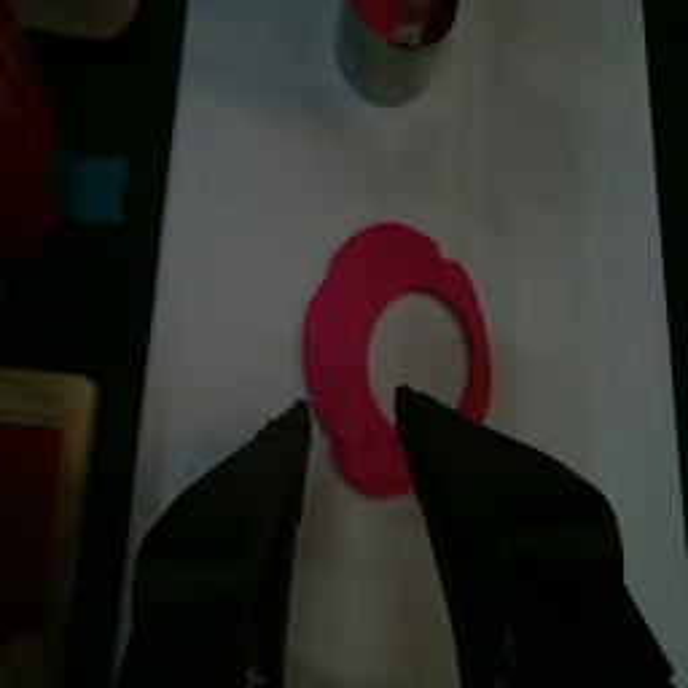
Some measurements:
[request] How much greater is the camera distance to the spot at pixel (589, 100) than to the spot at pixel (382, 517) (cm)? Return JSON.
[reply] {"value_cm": 6.0}
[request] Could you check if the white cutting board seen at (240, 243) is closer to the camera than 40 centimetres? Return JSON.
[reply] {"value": true}
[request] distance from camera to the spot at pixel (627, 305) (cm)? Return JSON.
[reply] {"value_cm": 25.1}
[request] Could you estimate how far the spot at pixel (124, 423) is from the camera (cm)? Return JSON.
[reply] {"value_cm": 19.4}
